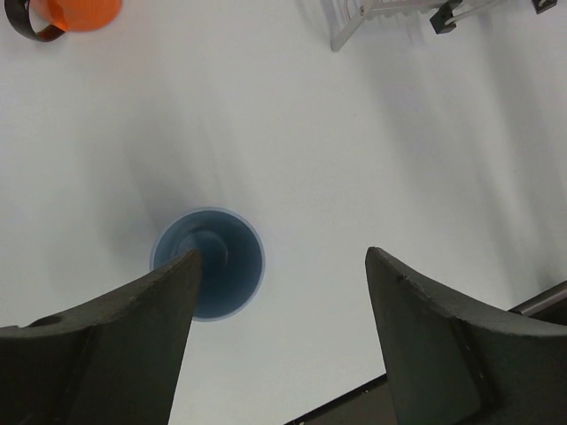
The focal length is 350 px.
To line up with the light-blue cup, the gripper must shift left.
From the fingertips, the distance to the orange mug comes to 29.8 cm.
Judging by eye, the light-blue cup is 32.9 cm from the camera.
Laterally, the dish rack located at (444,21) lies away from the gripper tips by 17.1 cm to the right.
